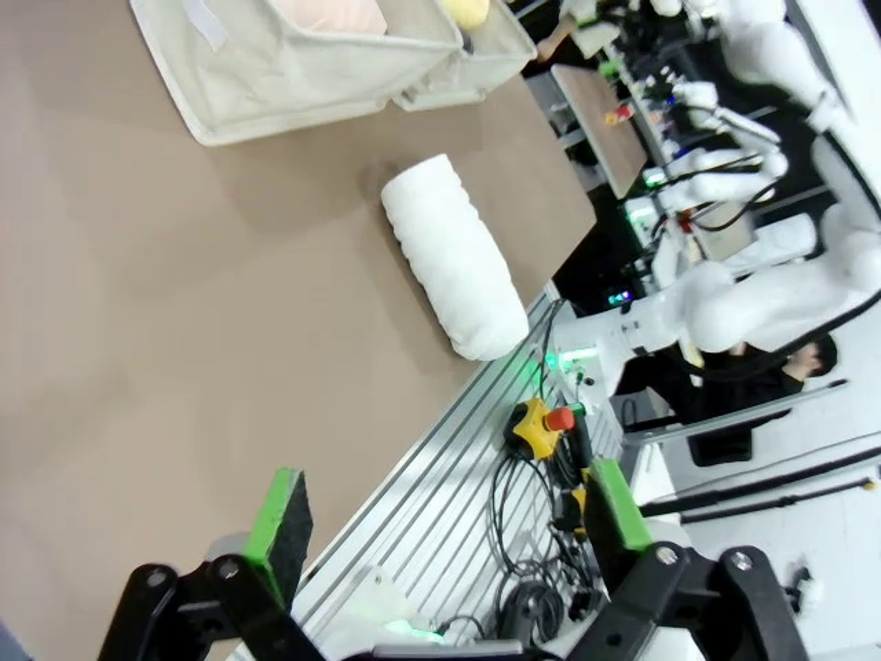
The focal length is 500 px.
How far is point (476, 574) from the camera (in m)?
0.662
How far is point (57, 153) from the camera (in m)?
0.254
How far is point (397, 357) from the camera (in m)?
0.464
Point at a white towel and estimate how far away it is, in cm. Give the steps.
Pixel: (454, 254)
Edges: (407, 170), (506, 355)
Size in pixels = sqrt((506 - 407)^2 + (355 - 170)^2) = 210 px
True size ≈ 21.0 cm
Distance from the camera = focal length * true size / size in pixels = 500 * 21.0 / 210 = 50.0 cm
